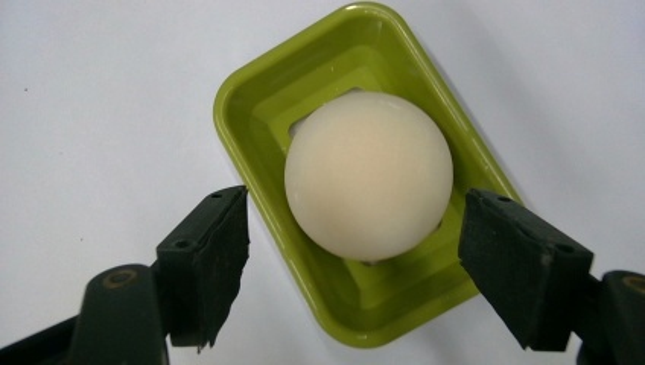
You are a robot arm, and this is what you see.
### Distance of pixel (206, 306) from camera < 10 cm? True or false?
true

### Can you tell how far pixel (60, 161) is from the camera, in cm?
18.9 cm

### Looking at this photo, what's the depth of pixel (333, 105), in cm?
12.8 cm

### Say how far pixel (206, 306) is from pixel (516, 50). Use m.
0.176 m

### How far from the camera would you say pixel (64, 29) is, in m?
0.196 m

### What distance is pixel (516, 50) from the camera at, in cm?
16.1 cm

